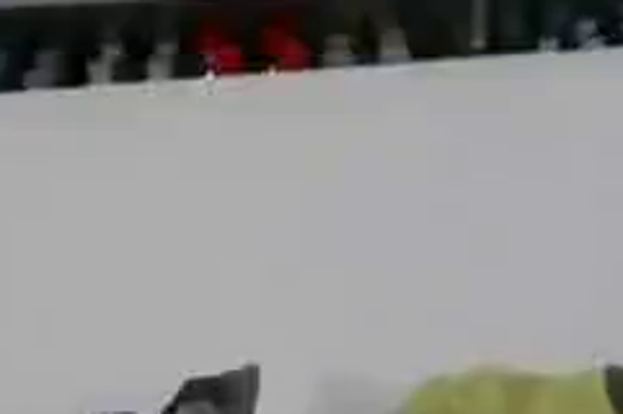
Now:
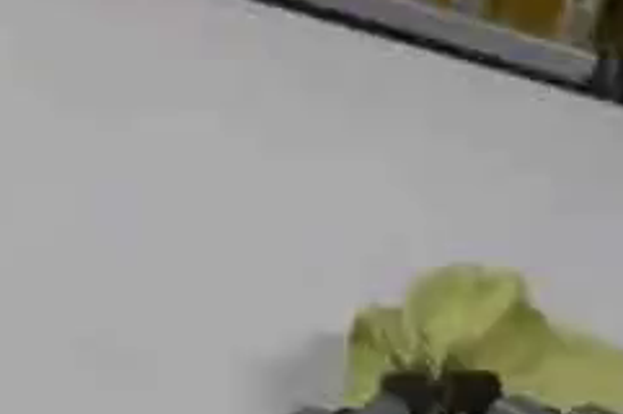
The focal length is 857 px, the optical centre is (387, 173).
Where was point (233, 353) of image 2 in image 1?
out of view
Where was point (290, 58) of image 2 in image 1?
[91, 190]
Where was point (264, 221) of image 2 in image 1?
out of view
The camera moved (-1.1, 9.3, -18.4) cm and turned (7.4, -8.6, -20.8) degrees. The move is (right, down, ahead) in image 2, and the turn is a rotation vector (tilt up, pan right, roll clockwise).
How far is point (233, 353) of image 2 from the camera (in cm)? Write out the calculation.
In image 1: out of view, so can't triangulate
Depth ≈ 26.4 cm
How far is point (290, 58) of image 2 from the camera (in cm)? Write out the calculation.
In image 1: (91, 190)
Lens distortion: small
With the camera's turn undone = (91, 190) rotated by (-7.4, 8.6, 20.8) degrees = (219, 216)
Shift in y = 216 - 58 = 158 px
Pixels from centre = 216 - 173 = 43 px
Depth = (focal length · move down - pixels from centre · move ahead) / shift = (857 · 9.3 - 43 · (-18.4)) / 158 = (7970.1 - (-791.2)) / 158 = 8761.3 / 158 = 55.5 cm
